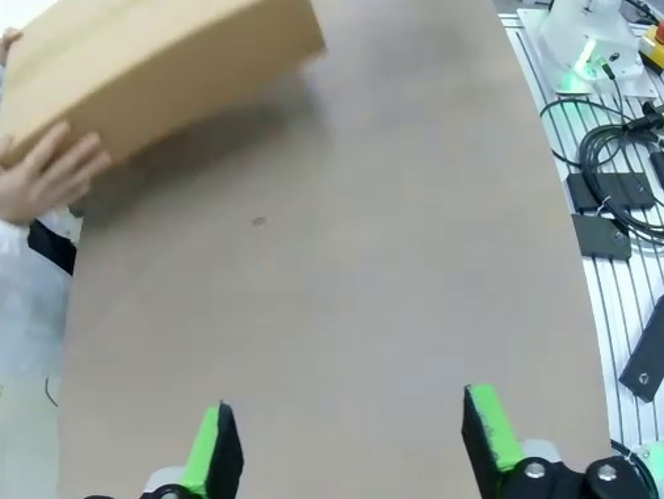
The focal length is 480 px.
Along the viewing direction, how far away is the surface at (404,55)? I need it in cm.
62.1 centimetres
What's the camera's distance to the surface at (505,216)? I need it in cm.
50.6 centimetres
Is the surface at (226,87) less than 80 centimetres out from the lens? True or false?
true
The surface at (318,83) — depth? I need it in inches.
24.2 inches
